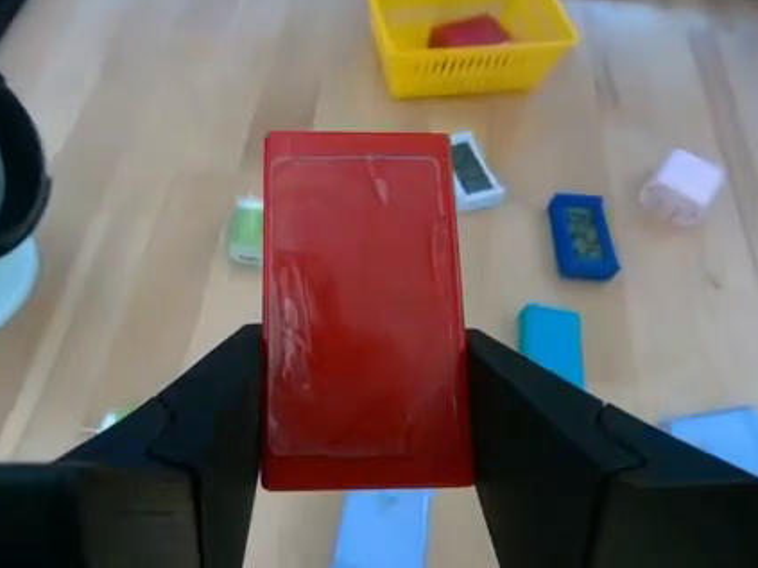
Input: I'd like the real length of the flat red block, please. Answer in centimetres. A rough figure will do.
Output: 6 centimeters
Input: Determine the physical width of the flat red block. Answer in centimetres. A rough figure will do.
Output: 3 centimeters
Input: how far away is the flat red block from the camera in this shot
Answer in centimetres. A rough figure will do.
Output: 10 centimeters
